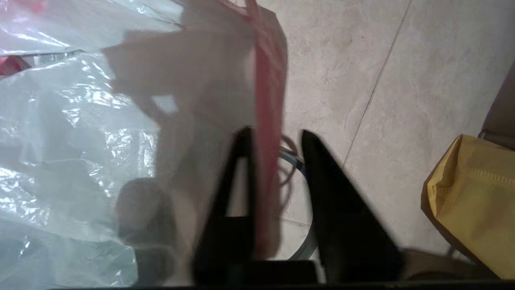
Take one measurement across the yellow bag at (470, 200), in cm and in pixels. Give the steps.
True span ≈ 17.9 cm
Opposite edges: (470, 136), (470, 251)
Span in the image = 251 − 136 = 115 px
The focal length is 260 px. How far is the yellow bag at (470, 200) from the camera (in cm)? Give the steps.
Distance = focal length × true span / span in the image = 260 × 17.9 / 115 = 40.5 cm
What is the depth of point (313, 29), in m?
0.360
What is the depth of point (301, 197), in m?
0.427
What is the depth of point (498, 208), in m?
0.349
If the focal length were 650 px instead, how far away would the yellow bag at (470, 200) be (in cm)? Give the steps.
Distance = focal length × true span / span in the image = 650 × 17.9 / 115 = 101.2 cm
